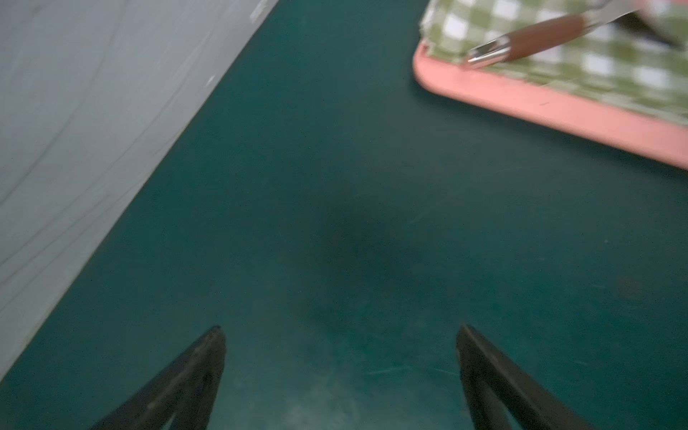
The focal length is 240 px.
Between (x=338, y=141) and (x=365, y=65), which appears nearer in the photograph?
(x=338, y=141)

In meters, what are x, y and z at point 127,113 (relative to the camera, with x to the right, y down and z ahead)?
(-0.206, -0.086, 0.232)

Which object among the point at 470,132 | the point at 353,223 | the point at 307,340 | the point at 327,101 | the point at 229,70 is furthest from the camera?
the point at 229,70

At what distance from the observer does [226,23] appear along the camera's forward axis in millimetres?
297

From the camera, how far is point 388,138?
0.243m

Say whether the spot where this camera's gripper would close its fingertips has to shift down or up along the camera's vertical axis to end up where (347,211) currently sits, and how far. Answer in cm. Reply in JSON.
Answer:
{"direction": "up", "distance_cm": 4.9}

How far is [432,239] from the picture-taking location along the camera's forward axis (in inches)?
8.18

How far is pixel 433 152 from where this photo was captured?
23.5 centimetres

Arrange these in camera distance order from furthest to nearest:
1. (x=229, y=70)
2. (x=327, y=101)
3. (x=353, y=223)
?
(x=229, y=70)
(x=327, y=101)
(x=353, y=223)

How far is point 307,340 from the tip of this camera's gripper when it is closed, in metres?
0.104

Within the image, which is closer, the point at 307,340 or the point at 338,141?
the point at 307,340

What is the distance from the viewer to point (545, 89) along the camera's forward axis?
242 mm

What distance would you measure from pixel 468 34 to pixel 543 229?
20.5 cm

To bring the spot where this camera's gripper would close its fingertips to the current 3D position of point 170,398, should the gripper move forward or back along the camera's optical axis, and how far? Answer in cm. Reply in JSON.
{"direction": "back", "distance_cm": 2.9}

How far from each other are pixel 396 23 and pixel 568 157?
232 mm

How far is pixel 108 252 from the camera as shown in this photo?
221 millimetres

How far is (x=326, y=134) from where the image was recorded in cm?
24.9

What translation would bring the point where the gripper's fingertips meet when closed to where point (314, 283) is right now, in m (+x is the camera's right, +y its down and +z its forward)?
(-0.022, 0.007, 0.105)

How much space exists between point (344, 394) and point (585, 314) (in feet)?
0.628

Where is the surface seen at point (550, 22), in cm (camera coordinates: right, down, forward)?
(21.0, -17.6, 24.0)

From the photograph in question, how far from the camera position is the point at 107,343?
19.3 centimetres

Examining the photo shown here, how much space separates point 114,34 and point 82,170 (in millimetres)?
113

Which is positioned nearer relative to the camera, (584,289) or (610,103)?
(584,289)

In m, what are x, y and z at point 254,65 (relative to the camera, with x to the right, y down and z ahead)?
(-0.103, -0.161, 0.288)

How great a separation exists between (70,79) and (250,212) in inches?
6.49

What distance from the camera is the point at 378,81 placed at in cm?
26.6

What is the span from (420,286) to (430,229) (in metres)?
0.047
